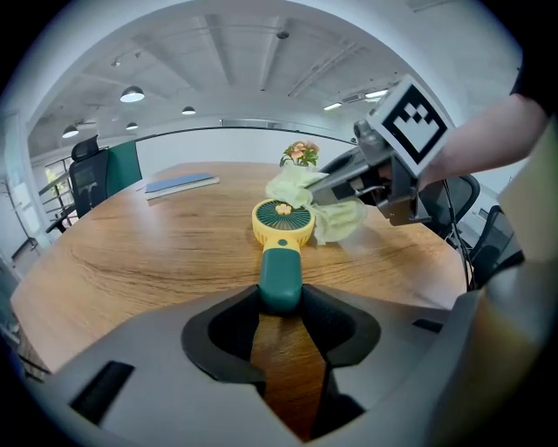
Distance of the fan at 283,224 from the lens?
13.3 cm
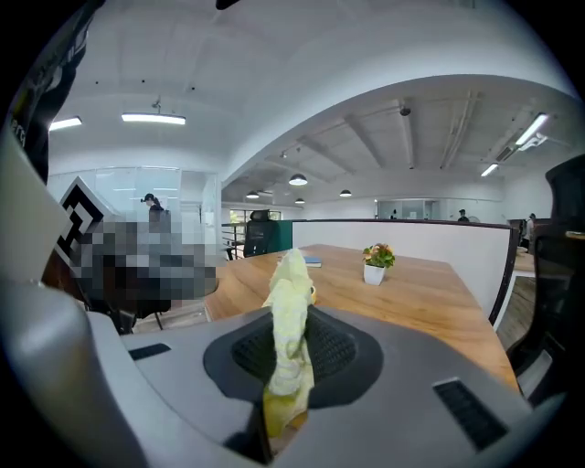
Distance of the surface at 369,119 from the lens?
249.9 cm
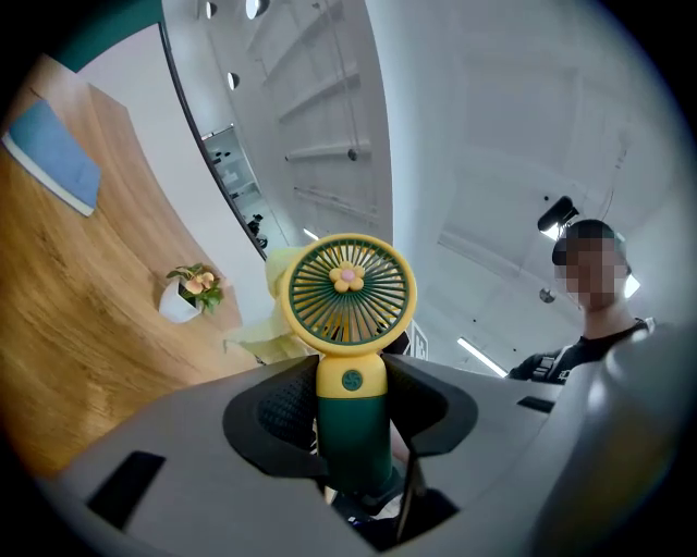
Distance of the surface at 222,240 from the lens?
70.0 cm
